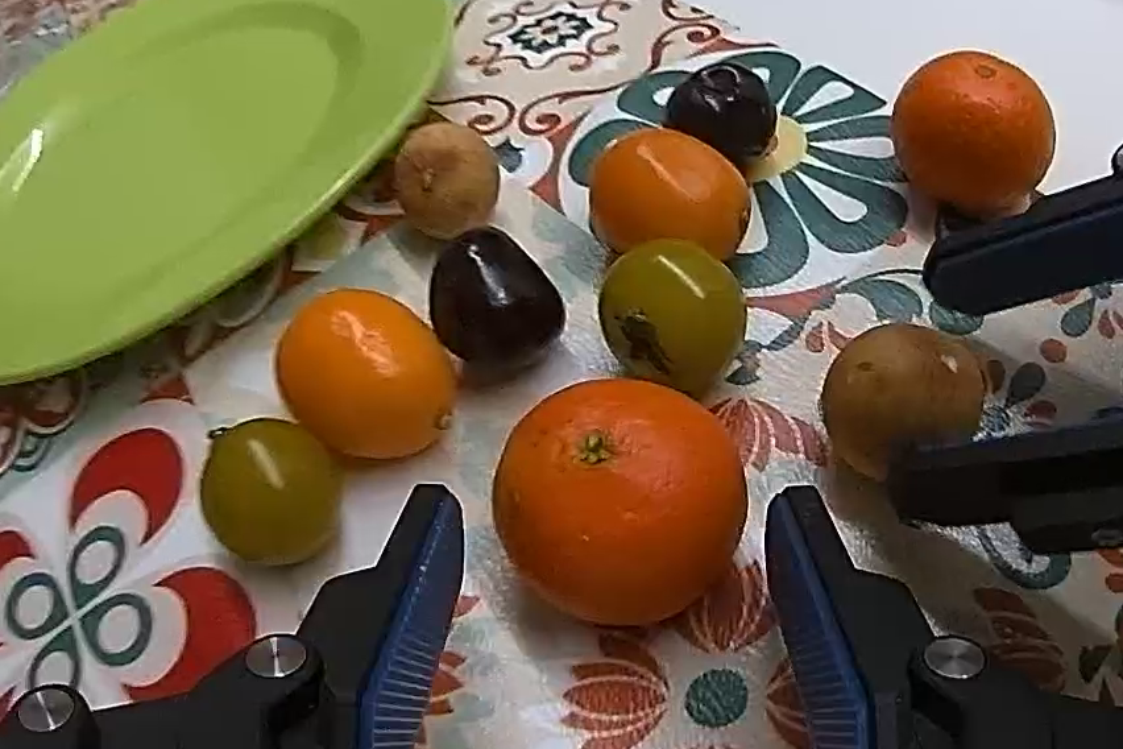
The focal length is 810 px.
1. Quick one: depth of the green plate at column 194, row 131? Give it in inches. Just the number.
9.6
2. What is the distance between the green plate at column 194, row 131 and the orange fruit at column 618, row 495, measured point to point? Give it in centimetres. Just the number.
20.9
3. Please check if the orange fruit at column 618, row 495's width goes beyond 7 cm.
No
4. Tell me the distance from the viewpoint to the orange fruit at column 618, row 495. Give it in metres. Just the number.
0.114
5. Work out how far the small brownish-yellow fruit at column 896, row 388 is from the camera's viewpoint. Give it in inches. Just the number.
5.0
